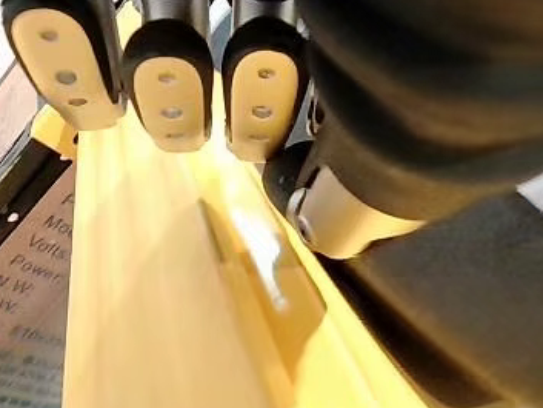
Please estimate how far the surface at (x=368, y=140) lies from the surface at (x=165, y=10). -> 6.1 cm
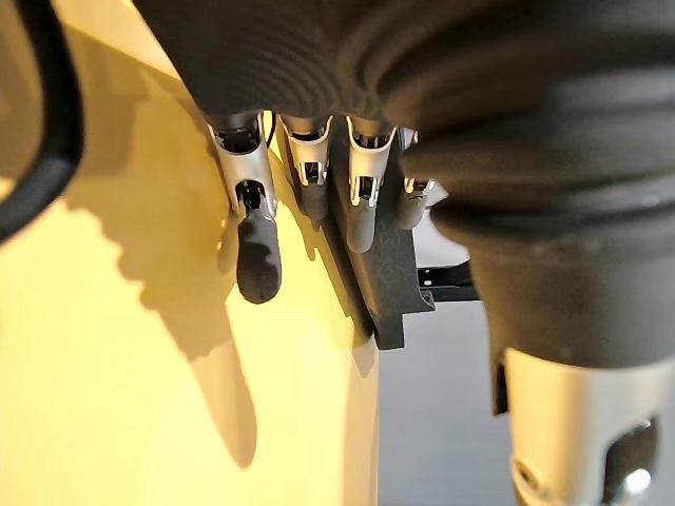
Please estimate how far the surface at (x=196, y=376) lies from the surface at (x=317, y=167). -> 9.5 cm
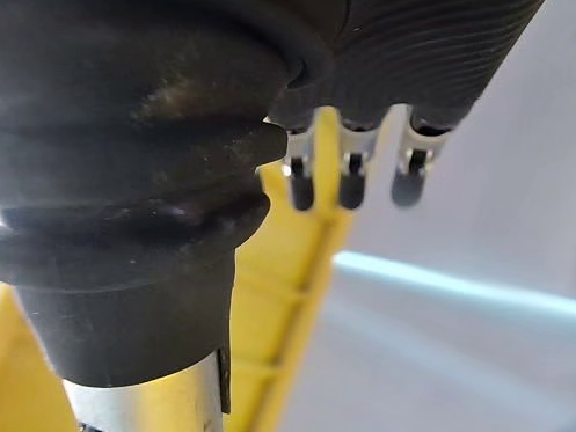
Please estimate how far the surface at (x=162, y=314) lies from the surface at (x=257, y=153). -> 3.7 cm
